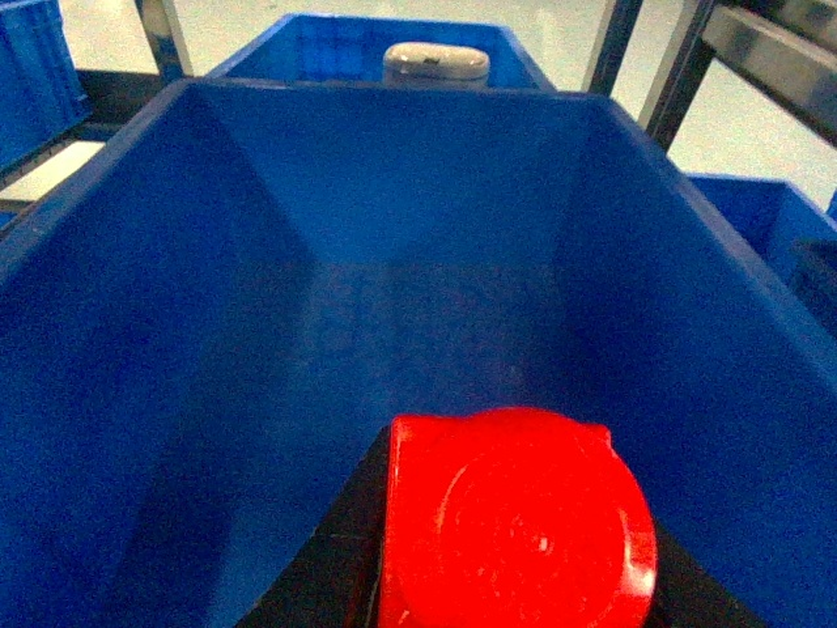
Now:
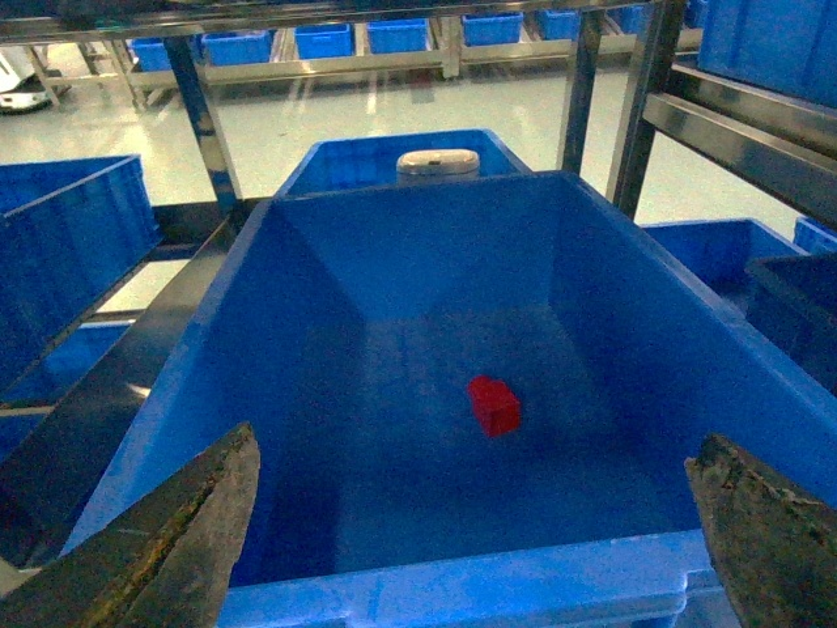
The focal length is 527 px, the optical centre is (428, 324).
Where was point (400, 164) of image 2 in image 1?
[389, 57]
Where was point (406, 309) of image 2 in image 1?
[367, 251]
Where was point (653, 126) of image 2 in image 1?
[711, 49]
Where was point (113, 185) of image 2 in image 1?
[12, 31]
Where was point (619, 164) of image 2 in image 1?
[658, 95]
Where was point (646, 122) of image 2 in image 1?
[704, 43]
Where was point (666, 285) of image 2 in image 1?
[746, 300]
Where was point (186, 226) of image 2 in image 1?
[121, 102]
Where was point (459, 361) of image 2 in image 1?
[425, 333]
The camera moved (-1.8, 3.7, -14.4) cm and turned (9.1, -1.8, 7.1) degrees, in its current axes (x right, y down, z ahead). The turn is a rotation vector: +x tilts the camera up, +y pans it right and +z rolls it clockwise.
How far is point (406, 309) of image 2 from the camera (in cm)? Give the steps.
Same point in image 1: (367, 251)
Lens distortion: small
With the camera's turn undone = (367, 251) rotated by (-9.1, 1.8, -7.1) degrees = (381, 342)
Shift in y = 342 - 309 = 33 px
Pixels from centre = 342 - 324 = 18 px
Depth = (focal length * move down - pixels from centre * move ahead) / shift = (527 * 3.7 - 18 * (-14.4)) / 33 = (1949.9 - (-259.2)) / 33 = 2209.1 / 33 = 66.9 cm
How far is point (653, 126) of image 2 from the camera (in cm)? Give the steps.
Same point in image 1: (711, 49)
Lens distortion: small
With the camera's turn undone = (711, 49) rotated by (-9.1, 1.8, -7.1) degrees = (682, 114)
Shift in x = 682 - 653 = 29 px
Pixels from centre = 682 - 428 = 254 px
Depth = (focal length * move right - pixels from centre * move ahead) / shift = (527 * (-1.8) - 254 * (-14.4)) / 29 = (-948.6 - (-3657.6)) / 29 = 2709 / 29 = 93.4 cm
